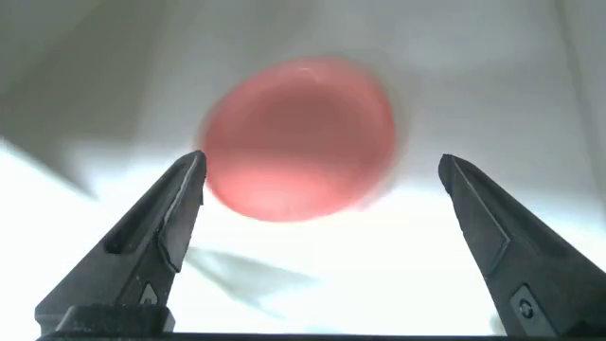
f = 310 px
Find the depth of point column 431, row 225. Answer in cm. It's about 24.0 cm away.
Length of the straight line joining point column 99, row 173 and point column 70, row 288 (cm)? My estimate is 32.6 cm.
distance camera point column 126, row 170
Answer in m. It's 0.336 m away.
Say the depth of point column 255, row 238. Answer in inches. 10.3 in from the camera.
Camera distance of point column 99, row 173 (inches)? It's roughly 13.4 in from the lens.
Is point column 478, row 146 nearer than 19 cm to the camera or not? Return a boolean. false
